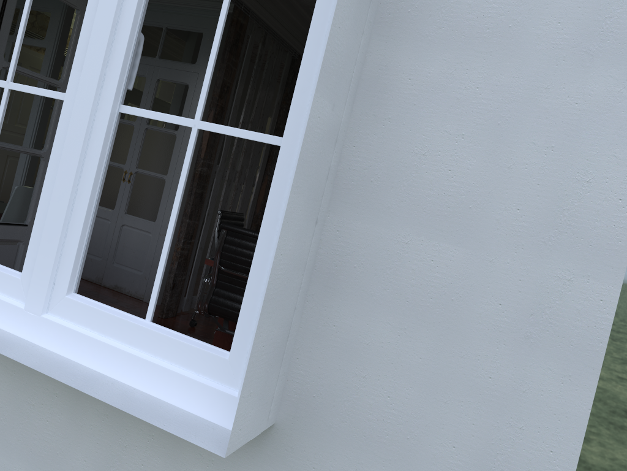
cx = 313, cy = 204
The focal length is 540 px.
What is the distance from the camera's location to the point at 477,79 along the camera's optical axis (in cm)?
132

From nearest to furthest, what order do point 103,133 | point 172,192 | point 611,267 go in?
point 611,267
point 103,133
point 172,192

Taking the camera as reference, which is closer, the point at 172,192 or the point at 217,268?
the point at 217,268

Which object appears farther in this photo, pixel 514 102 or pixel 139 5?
pixel 139 5

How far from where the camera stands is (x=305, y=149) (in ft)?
3.96

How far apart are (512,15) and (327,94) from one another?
494 mm

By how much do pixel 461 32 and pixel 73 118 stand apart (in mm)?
1108

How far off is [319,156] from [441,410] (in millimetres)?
668

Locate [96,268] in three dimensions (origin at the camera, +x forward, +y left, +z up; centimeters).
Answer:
(527, 211, -62)

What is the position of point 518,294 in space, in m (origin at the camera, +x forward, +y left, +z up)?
(1.25, -0.47, -0.20)

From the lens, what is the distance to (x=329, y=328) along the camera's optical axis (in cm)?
140

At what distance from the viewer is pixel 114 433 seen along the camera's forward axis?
161cm

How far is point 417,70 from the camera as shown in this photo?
1.37m

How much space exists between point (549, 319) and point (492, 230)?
0.77 ft

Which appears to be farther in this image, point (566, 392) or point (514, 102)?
point (514, 102)

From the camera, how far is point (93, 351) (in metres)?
1.49

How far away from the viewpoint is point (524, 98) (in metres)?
1.28

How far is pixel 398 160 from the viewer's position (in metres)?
1.37

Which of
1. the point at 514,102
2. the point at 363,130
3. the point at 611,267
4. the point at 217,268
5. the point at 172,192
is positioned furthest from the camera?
the point at 172,192

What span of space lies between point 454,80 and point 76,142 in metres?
1.07

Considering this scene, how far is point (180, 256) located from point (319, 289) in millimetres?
3436

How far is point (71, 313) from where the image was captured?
1.55m

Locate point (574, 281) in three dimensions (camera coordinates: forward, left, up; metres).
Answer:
(1.21, -0.58, -0.17)
